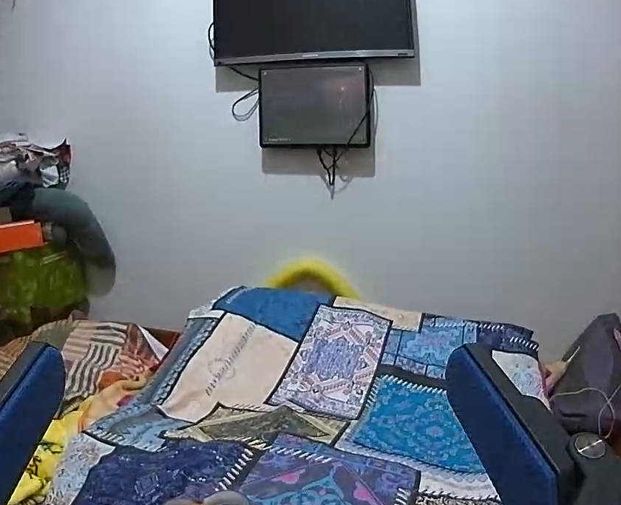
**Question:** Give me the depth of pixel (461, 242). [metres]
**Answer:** About 1.583m.

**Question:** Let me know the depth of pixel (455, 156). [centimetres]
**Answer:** Approximately 151.9cm.

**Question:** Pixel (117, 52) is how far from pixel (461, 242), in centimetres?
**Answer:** About 157.2cm.

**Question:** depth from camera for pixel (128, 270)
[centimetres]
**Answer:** 186.6cm or so.

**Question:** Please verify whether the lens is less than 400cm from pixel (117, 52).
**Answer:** yes

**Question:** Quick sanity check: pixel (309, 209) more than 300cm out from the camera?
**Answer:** no

